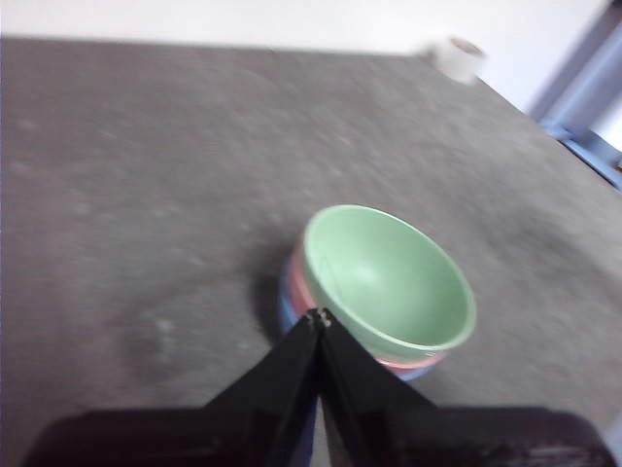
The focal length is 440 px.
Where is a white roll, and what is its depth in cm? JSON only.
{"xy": [458, 56], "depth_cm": 102.6}
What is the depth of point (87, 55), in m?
0.63
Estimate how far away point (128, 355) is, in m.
0.36
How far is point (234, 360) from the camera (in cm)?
38.2
